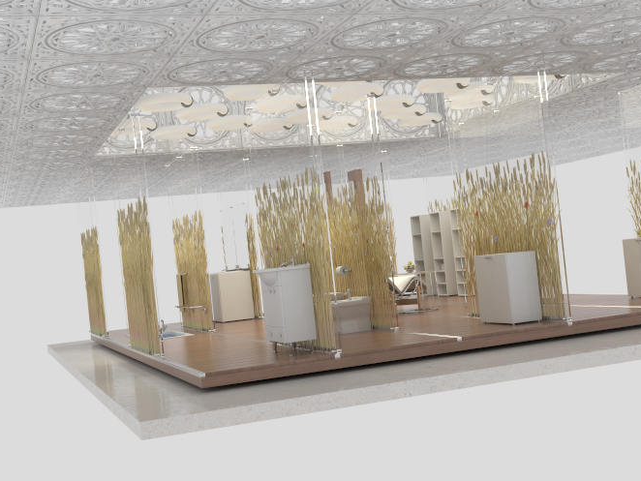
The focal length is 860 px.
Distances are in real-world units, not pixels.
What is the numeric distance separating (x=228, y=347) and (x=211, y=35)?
3.66 meters

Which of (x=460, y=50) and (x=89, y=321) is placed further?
(x=89, y=321)

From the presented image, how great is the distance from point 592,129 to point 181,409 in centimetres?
1241

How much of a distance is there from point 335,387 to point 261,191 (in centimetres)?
295

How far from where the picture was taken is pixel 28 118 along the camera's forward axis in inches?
378

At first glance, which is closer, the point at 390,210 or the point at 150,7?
the point at 150,7

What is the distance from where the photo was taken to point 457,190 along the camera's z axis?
405 inches

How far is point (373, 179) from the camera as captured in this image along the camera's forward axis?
9.48 metres

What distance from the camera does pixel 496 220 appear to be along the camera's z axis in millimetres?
9587

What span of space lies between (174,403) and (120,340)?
18.3 feet

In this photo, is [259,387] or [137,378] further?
[137,378]

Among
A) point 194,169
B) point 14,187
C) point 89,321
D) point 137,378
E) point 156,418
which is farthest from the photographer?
point 14,187

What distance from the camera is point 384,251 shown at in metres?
9.53

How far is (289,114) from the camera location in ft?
26.8

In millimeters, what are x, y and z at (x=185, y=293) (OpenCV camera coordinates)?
(-2060, 813, 12984)

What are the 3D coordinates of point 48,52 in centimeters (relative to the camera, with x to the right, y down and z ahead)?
(-225, -156, 703)

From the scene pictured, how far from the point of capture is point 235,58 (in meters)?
7.94

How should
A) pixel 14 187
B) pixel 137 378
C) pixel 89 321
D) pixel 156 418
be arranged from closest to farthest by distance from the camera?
pixel 156 418
pixel 137 378
pixel 89 321
pixel 14 187

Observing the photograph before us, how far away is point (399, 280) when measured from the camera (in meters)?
12.2

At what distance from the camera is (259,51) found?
7.80 meters

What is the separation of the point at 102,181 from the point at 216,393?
1018cm

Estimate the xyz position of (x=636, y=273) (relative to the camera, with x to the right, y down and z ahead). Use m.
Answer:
(3.84, 0.40, 10.72)

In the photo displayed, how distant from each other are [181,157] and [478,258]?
504 centimetres
